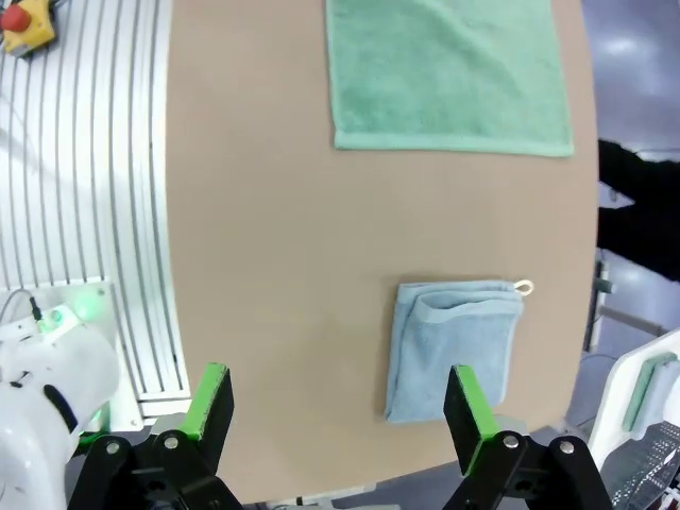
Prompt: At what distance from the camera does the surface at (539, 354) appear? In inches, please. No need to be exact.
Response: approx. 21 inches

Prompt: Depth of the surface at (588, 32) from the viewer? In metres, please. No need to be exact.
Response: approx. 1.47 metres

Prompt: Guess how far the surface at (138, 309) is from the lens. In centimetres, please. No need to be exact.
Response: approx. 49 centimetres

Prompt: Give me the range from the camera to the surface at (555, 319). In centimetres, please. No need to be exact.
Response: approx. 52 centimetres

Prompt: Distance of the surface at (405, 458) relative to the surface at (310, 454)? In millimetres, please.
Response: approx. 139 millimetres

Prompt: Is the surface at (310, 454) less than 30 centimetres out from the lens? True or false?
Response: false

